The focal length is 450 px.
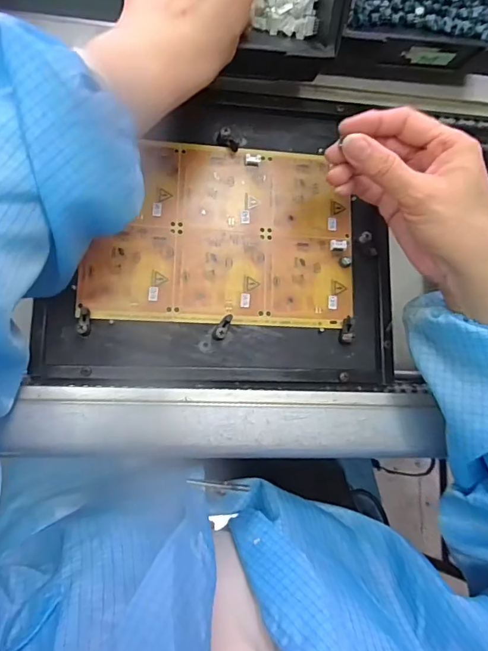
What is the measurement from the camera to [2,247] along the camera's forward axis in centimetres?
21.2

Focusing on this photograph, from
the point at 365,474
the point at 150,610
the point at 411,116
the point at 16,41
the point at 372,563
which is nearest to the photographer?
the point at 16,41

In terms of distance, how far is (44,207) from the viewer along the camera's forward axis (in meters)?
0.220

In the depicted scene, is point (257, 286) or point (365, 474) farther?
point (365, 474)

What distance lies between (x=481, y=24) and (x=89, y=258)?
35.5cm

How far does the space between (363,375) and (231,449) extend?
12.0 centimetres

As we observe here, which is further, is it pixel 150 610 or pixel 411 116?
pixel 411 116

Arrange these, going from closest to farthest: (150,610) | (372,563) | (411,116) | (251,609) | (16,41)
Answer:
1. (16,41)
2. (150,610)
3. (251,609)
4. (411,116)
5. (372,563)

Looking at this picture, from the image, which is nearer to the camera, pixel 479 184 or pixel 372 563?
pixel 479 184

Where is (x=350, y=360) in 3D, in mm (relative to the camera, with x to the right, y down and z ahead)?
(83, 26, 361)

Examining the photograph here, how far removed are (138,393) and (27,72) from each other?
21.2 centimetres

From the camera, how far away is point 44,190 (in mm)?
213

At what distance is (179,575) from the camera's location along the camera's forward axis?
0.232m

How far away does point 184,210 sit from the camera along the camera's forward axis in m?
0.347

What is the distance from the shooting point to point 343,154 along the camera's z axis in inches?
11.55

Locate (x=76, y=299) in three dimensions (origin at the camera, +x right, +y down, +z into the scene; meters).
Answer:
(-0.124, -0.020, 0.326)

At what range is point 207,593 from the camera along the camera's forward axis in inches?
9.39

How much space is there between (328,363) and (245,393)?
0.070m

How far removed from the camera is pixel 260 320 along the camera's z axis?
0.352 m

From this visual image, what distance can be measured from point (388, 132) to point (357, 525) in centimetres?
29.3

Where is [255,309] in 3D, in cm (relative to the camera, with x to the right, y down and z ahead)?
(0.9, -1.3, 35.1)

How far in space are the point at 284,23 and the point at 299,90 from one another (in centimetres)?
5.5

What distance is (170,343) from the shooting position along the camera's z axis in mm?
338
